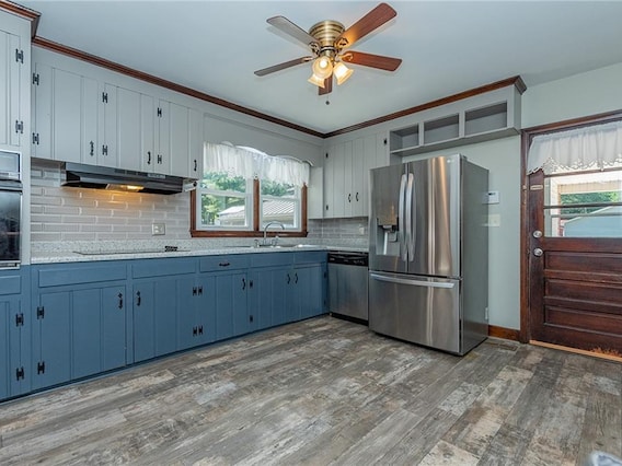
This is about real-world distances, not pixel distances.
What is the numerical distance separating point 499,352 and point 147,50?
4065 millimetres

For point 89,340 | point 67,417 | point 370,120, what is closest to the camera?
point 67,417

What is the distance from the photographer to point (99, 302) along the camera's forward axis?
2.52 m

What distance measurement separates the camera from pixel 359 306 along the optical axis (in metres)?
4.14

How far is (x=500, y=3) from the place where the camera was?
2.22 m

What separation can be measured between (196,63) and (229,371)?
2.60m

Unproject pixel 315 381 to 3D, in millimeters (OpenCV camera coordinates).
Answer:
(34, 1117, 2576)

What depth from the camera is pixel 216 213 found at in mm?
4102

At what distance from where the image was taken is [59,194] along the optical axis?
287 cm

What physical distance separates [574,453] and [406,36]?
9.08ft

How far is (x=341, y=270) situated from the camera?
14.3 feet

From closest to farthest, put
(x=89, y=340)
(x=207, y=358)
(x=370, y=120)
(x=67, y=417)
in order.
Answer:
1. (x=67, y=417)
2. (x=89, y=340)
3. (x=207, y=358)
4. (x=370, y=120)

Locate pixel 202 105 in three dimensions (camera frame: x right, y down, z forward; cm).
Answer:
(-116, -135, 357)

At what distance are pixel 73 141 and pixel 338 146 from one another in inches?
128

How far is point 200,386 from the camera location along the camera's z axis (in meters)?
2.44

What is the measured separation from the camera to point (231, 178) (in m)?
4.26

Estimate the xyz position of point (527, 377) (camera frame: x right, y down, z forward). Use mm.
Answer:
(1668, 1121, 2709)

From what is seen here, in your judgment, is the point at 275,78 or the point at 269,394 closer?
the point at 269,394

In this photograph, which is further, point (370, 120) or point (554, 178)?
point (370, 120)

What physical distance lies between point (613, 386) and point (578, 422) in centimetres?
78

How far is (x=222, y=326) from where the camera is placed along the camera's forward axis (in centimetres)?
331

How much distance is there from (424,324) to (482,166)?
6.00 feet

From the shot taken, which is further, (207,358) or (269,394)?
(207,358)
